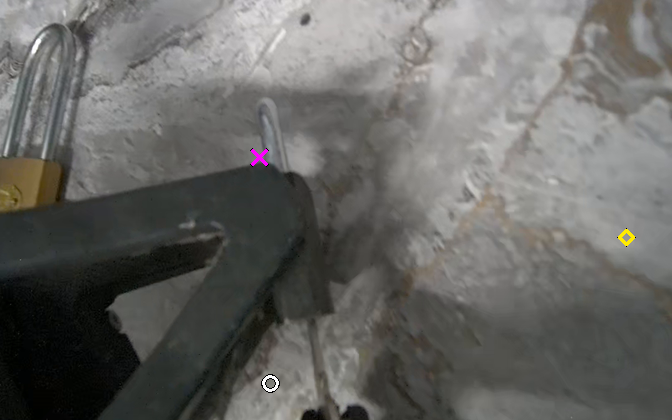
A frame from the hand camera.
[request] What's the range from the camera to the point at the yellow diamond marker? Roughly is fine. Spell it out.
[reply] nine centimetres
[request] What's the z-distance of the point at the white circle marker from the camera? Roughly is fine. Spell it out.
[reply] thirteen centimetres
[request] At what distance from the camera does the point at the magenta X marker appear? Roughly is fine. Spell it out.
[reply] fifteen centimetres
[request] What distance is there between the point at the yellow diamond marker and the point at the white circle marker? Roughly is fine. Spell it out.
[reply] ten centimetres
